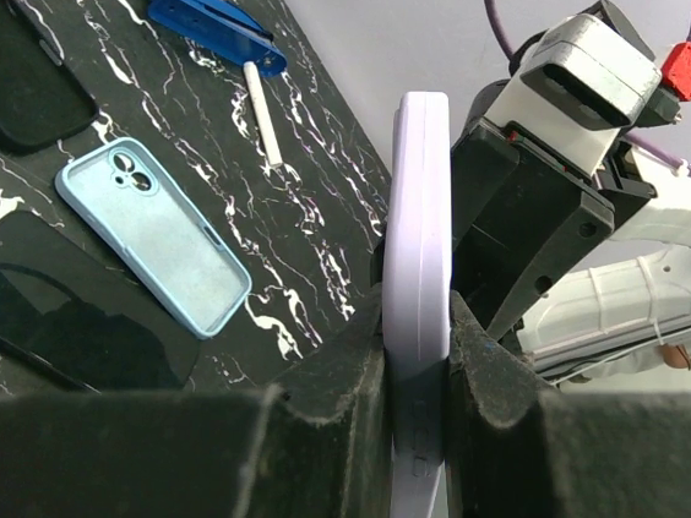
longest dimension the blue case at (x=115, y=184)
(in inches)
6.1 inches

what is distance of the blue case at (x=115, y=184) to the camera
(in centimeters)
37.2 centimeters

